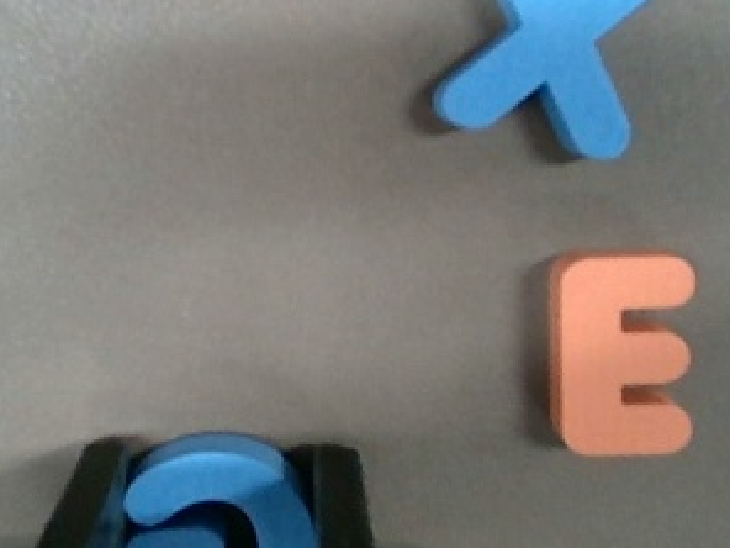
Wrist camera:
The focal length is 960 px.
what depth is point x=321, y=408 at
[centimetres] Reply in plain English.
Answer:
It's roughly 16.0 centimetres from the lens.
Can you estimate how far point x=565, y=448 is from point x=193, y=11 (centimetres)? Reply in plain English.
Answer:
I get 9.4 centimetres.
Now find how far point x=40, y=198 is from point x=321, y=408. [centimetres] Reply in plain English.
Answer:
Approximately 5.7 centimetres.
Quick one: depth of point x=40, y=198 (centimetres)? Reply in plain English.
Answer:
Close to 14.9 centimetres.
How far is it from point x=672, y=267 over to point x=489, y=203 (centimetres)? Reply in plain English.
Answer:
Just about 2.9 centimetres.
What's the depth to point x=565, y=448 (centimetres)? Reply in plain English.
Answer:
About 16.5 centimetres.
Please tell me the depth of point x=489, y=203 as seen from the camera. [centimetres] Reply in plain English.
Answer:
Maybe 15.5 centimetres.
